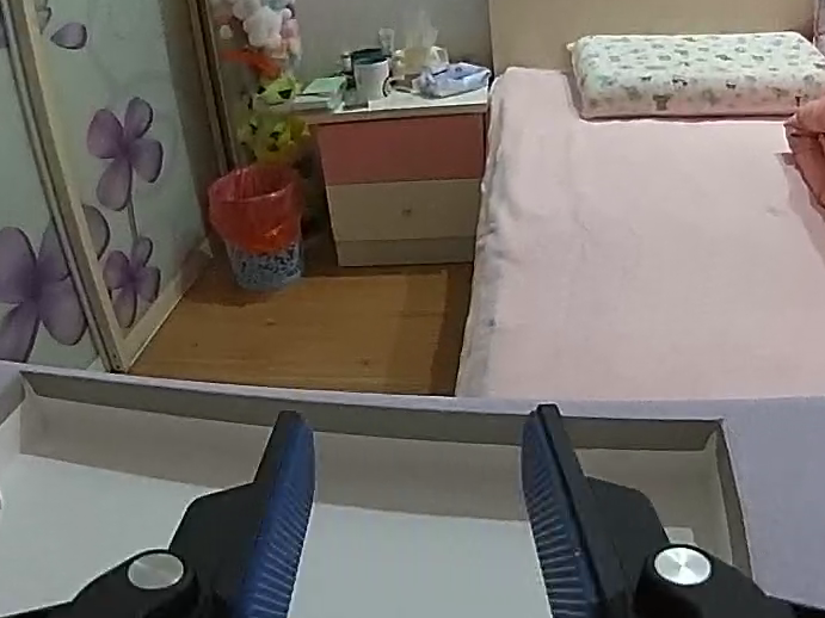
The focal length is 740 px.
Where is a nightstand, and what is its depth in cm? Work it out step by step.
Location: (404, 166)
Opposite edges: (395, 92), (402, 264)
Span in the image = √((402 - 395)² + (264 - 92)²) = 172 px
True span ≈ 46.4 cm
Depth = focal length · true span / span in the image = 740 · 46.4 / 172 = 199.6 cm
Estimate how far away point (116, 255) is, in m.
1.67
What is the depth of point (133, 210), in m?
1.75
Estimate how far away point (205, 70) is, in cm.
213.0
